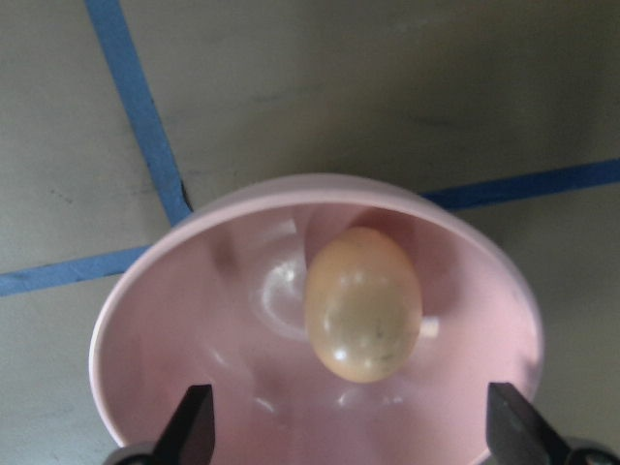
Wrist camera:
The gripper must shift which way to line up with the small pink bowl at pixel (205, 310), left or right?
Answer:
left
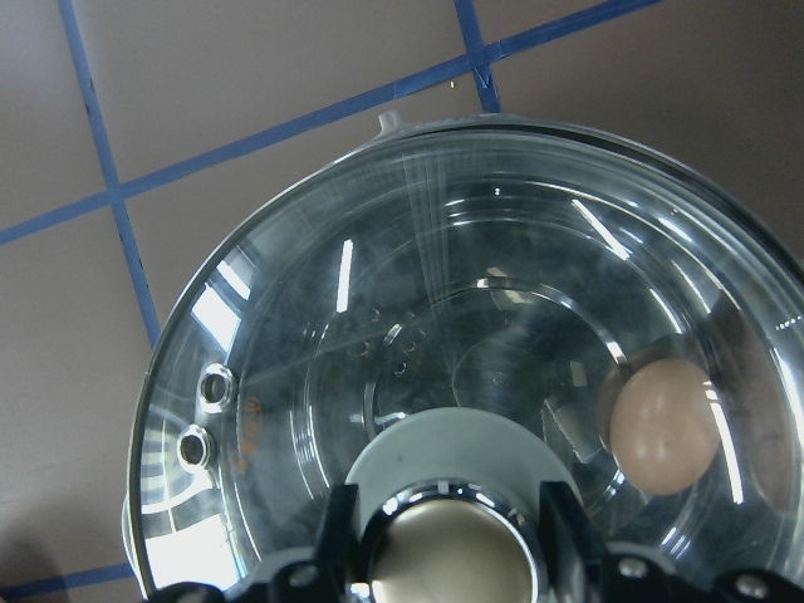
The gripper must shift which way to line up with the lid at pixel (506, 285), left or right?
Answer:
right
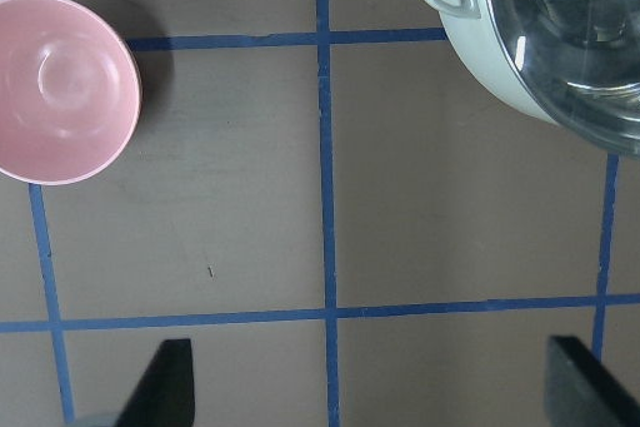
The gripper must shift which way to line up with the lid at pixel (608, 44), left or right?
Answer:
right
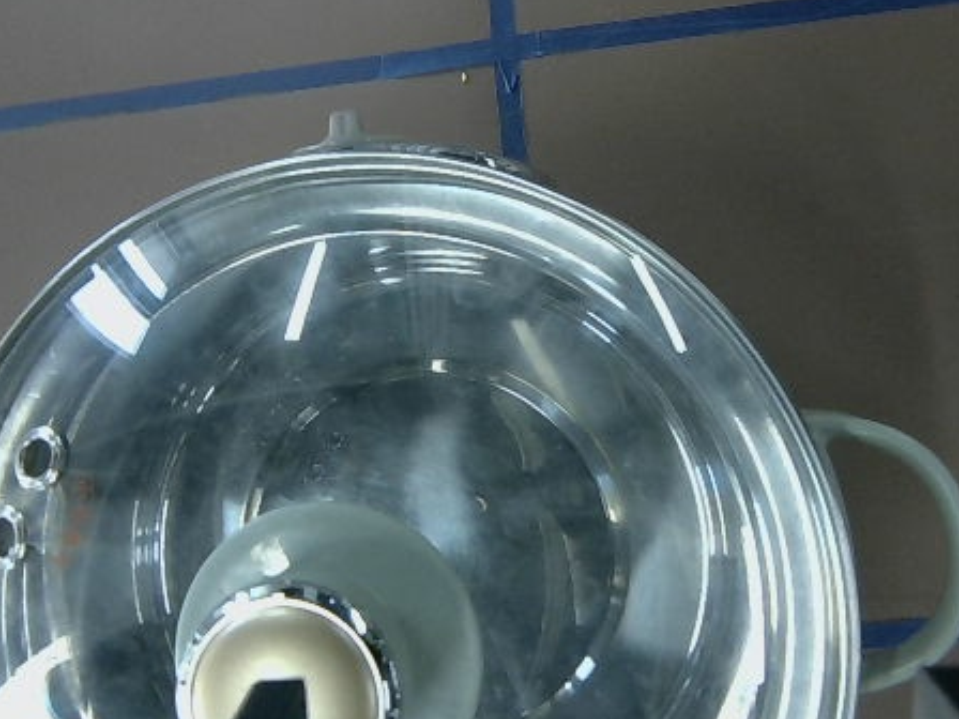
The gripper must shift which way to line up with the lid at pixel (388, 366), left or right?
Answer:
left
